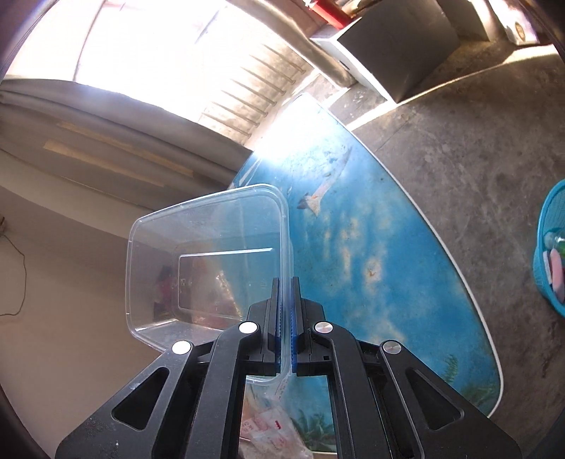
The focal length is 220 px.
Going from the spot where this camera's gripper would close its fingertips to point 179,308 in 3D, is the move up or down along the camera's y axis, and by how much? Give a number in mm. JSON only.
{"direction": "down", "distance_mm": 48}

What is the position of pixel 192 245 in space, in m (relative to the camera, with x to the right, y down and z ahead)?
(-0.102, 0.013, 0.213)

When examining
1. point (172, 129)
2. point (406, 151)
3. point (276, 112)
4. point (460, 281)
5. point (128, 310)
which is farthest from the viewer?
point (276, 112)

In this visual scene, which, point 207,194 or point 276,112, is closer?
point 207,194

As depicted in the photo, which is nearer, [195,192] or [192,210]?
[192,210]

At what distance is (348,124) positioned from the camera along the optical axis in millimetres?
964

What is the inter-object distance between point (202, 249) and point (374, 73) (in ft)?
2.861

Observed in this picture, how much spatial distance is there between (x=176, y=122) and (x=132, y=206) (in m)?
0.685

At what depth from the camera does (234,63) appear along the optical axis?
4.893 feet

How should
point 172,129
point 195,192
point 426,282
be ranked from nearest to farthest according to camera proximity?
point 426,282 < point 172,129 < point 195,192

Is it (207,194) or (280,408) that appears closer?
(280,408)

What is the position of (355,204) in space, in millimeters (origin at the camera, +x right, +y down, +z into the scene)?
(69, -29, 216)

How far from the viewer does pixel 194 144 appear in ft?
3.247

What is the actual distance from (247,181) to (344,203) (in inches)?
12.13

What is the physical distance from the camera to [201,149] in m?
1.023

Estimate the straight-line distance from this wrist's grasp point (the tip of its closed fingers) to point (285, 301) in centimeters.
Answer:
2.8

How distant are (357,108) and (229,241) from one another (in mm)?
1059

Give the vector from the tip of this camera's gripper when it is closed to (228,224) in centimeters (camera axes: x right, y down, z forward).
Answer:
(-5.2, -4.4, 5.1)

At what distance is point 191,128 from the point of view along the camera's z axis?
36.38 inches

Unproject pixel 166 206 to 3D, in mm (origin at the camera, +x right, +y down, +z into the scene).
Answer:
(-837, -180, 1308)

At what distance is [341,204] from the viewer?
0.758 ft

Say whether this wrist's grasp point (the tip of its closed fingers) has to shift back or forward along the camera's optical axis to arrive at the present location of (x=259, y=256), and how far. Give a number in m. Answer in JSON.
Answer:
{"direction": "forward", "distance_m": 0.059}

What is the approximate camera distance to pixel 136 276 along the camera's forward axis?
178 mm

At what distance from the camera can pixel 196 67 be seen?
1.430 m

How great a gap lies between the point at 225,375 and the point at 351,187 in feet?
0.704

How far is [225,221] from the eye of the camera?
176mm

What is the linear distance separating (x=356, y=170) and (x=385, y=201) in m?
0.059
